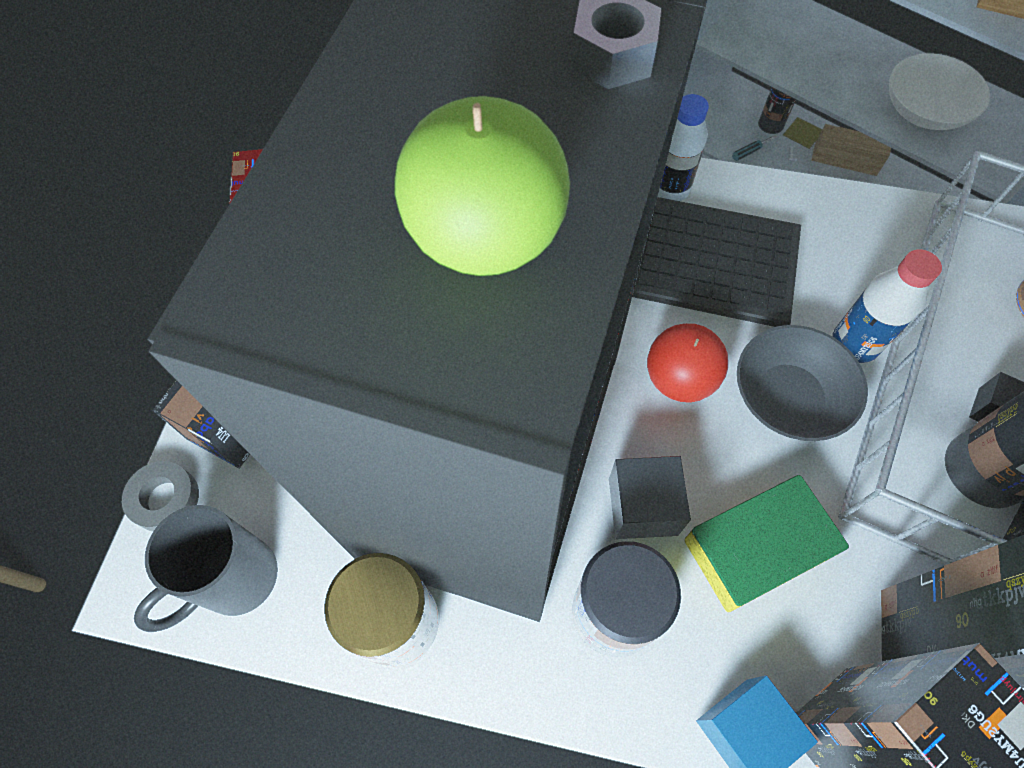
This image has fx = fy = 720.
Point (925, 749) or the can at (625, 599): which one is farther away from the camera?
Between point (925, 749) and the can at (625, 599), the object deeper in the scene is the can at (625, 599).
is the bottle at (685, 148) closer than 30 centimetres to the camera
nope
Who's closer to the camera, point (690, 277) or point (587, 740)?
Of point (690, 277) and point (587, 740), the lower depth value goes to point (587, 740).
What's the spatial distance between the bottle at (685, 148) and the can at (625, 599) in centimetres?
Measured in 3D, the distance from the bottle at (685, 148) to the can at (625, 599) is 46.5 centimetres.
